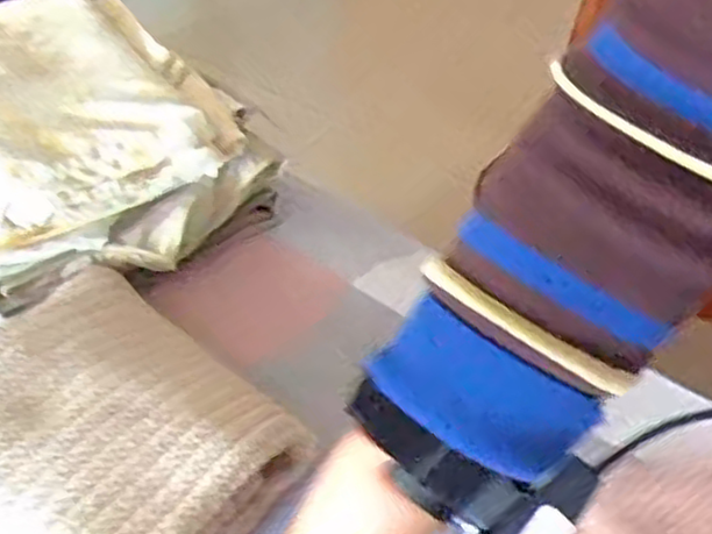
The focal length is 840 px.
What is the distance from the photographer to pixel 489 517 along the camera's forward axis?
13.46 inches

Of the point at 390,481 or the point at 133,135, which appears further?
the point at 133,135

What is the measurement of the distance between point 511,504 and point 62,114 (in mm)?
407

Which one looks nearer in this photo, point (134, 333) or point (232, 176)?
point (134, 333)

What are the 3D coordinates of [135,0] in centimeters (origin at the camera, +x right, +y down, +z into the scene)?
(-56.8, -68.5, 215.9)

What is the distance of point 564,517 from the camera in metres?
0.341

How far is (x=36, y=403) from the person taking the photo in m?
0.476

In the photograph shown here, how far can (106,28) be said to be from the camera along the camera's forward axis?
26.25 inches

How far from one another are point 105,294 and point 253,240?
129mm

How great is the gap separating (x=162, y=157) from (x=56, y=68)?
0.480 ft

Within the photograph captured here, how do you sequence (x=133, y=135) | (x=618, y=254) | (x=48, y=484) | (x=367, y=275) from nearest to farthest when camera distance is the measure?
1. (x=618, y=254)
2. (x=48, y=484)
3. (x=133, y=135)
4. (x=367, y=275)

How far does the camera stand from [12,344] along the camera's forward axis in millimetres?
507

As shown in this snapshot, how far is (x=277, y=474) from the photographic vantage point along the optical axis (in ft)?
1.555

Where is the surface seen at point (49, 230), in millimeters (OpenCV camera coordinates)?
(-209, -25, 562)

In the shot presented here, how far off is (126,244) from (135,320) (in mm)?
77

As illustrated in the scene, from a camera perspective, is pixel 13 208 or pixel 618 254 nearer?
pixel 618 254

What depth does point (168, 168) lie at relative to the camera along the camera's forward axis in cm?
56.9

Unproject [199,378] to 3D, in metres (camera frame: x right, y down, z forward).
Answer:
(-0.094, 0.067, 0.496)

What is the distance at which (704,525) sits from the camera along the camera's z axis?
447 millimetres

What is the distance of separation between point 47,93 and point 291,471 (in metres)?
0.329

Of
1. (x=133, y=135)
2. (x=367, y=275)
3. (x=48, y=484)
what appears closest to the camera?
(x=48, y=484)

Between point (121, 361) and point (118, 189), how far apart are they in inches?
4.93

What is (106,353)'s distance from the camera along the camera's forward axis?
0.503 meters
